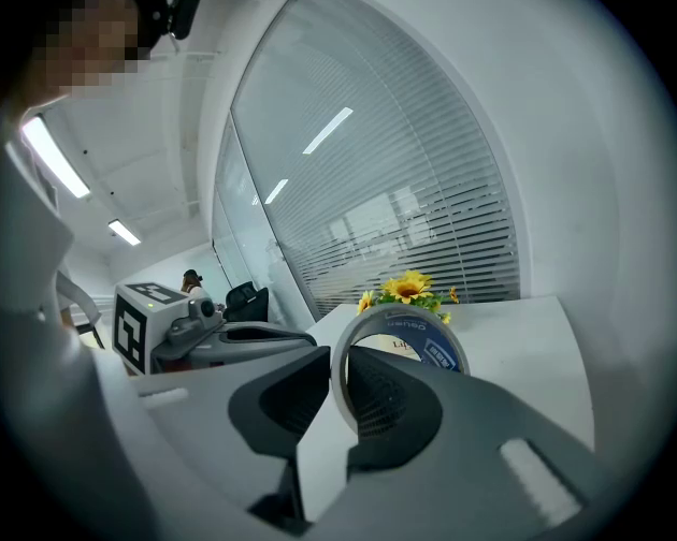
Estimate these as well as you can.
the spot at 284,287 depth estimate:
125 centimeters.
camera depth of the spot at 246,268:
190 centimeters.
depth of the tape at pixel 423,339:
12 centimeters.
